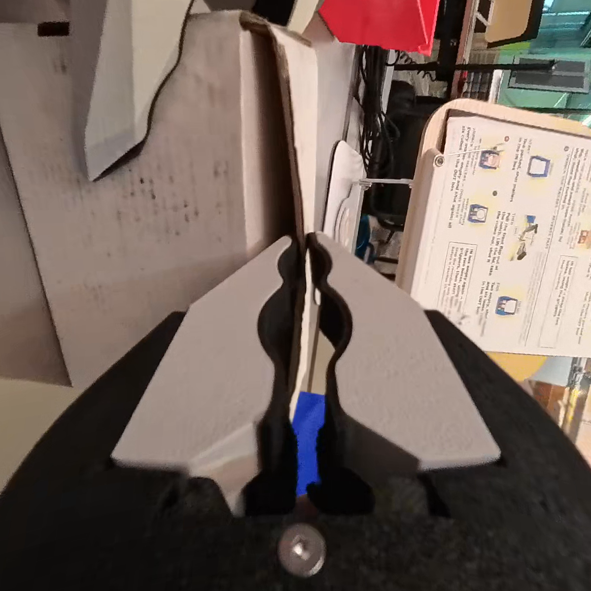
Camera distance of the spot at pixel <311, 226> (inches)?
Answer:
6 in
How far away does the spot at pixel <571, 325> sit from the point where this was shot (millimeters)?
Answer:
531 mm
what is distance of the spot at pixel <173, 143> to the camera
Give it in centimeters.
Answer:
12 cm
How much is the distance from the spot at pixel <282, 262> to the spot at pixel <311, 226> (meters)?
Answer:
0.04 m
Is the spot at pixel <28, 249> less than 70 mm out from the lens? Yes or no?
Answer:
No
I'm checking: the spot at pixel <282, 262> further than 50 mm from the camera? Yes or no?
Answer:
Yes
